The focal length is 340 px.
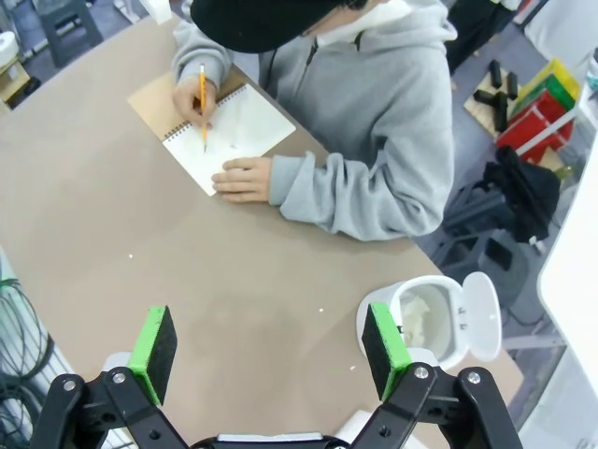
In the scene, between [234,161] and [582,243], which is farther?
[582,243]

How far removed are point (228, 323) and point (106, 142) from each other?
0.401 meters

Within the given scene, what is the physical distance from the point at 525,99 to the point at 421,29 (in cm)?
201.9

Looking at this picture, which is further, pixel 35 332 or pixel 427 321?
pixel 35 332

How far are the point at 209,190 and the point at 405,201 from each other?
0.329 m

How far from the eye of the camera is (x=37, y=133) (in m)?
0.532

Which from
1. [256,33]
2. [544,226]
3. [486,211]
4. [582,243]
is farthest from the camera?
[486,211]

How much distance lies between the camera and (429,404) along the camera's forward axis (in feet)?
0.305

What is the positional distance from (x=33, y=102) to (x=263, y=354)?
28.45 inches

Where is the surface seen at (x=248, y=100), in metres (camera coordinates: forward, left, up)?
(0.624, 0.100, 0.254)

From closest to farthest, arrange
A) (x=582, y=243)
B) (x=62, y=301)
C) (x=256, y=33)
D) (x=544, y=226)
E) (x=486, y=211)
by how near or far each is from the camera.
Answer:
(x=256, y=33)
(x=62, y=301)
(x=582, y=243)
(x=544, y=226)
(x=486, y=211)

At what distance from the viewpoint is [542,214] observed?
1.174 metres

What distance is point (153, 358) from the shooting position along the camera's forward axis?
10.9 centimetres

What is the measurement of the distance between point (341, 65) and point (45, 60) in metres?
2.143

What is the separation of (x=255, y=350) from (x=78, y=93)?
24.76 inches

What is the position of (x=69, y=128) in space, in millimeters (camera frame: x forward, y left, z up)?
(548, 460, 205)

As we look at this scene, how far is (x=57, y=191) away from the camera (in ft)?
1.679

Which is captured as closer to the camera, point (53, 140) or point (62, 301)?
point (62, 301)

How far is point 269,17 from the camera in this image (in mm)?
297

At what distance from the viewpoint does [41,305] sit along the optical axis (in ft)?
1.494

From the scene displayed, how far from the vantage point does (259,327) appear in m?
0.517

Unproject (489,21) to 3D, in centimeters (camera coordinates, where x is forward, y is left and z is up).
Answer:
(128.4, -95.6, 106.0)

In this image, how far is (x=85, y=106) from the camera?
0.566 meters
